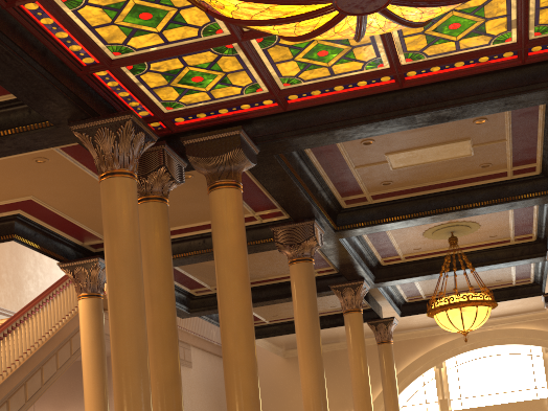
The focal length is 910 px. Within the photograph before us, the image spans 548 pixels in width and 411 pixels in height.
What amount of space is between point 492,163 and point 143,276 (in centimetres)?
521

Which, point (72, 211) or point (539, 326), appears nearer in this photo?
point (72, 211)

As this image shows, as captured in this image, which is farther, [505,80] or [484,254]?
[484,254]

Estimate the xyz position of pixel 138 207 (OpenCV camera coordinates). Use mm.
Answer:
(-1420, 42, 9867)

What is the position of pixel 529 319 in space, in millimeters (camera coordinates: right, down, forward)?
(7016, 3069, 24209)

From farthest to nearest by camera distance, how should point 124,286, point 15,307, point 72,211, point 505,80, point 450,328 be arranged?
point 15,307 → point 450,328 → point 72,211 → point 505,80 → point 124,286

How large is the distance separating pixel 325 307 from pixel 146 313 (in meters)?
11.0

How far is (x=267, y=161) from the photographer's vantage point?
34.8 ft

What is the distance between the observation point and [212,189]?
31.8 ft

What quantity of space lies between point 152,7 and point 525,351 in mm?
18566

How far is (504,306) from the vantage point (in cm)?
2285

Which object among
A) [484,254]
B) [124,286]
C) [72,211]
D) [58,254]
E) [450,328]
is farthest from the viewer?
[484,254]

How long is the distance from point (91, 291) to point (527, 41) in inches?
292

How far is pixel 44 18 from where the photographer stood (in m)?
7.96

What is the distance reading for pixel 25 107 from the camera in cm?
934

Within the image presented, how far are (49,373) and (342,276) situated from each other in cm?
557

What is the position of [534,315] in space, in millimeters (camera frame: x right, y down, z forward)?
(7149, 2951, 24184)

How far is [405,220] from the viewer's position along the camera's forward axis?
525 inches

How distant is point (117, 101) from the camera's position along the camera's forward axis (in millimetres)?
9470

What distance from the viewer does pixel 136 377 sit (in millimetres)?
8462

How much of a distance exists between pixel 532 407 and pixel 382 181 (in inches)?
523

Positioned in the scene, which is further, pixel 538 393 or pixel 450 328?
pixel 538 393

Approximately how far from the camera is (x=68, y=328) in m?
17.1
